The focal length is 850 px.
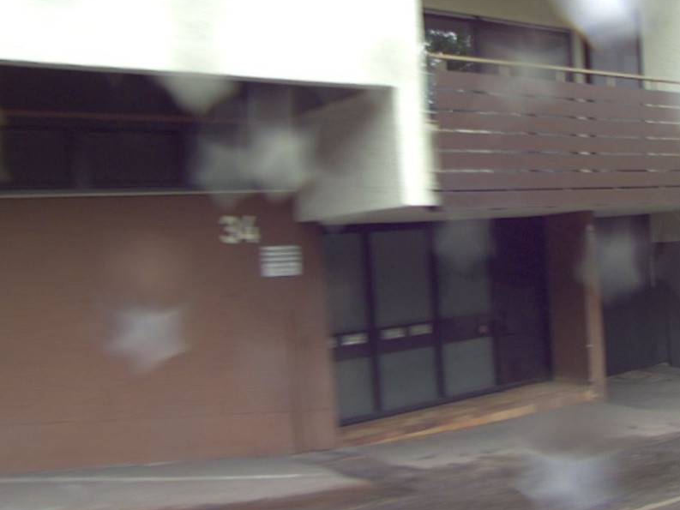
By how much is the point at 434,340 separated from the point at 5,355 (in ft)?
16.7

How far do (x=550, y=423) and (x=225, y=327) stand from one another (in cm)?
397

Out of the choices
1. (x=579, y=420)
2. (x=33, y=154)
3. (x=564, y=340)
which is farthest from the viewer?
(x=564, y=340)

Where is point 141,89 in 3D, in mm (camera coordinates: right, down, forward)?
(-1591, -1275, 6982)

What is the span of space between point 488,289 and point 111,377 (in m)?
5.33

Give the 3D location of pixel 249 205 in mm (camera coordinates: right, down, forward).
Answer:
(-870, -458, 8288)

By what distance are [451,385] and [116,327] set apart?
462 centimetres

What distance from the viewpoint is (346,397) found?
960 cm

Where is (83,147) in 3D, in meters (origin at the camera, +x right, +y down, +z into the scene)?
(-2.20, -0.88, 7.46)

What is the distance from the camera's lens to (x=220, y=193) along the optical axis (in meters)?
8.10

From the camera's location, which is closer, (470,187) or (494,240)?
(470,187)

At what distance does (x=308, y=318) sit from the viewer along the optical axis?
8.59 metres

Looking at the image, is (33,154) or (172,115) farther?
(172,115)

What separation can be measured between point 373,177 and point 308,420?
2.50 metres

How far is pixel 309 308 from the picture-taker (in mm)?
8577

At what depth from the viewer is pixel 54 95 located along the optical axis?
22.9 ft

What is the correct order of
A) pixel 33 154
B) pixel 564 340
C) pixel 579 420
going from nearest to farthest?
pixel 33 154, pixel 579 420, pixel 564 340

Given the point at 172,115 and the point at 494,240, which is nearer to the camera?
the point at 172,115

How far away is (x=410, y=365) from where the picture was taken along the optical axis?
33.3ft

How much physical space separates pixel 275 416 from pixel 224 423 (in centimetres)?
56

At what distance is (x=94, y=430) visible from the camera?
287 inches

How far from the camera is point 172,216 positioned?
7814mm

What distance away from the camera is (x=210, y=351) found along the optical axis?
7.97 meters
